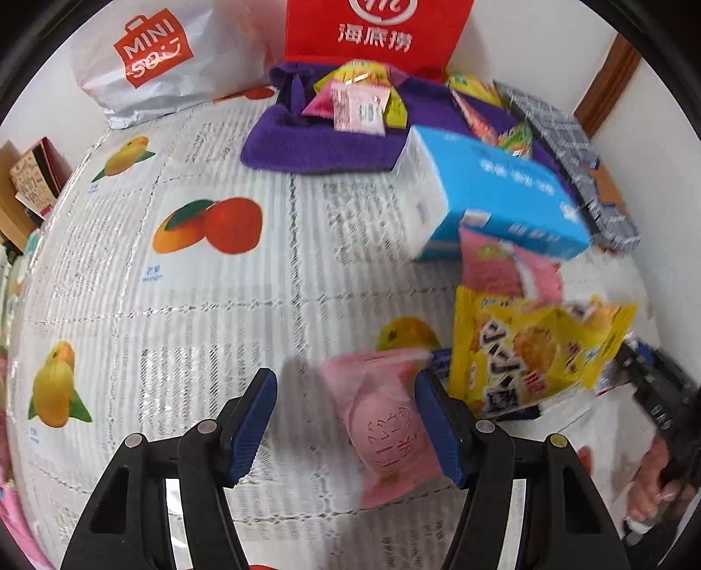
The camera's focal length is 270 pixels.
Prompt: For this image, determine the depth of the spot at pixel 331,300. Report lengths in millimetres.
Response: 156

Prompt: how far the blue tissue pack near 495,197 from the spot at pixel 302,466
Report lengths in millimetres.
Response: 181

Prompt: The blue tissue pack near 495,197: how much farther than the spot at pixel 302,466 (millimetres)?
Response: 20

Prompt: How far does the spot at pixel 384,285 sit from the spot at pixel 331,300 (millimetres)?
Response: 34

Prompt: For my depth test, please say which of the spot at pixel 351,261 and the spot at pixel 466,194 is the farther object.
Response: spot at pixel 351,261

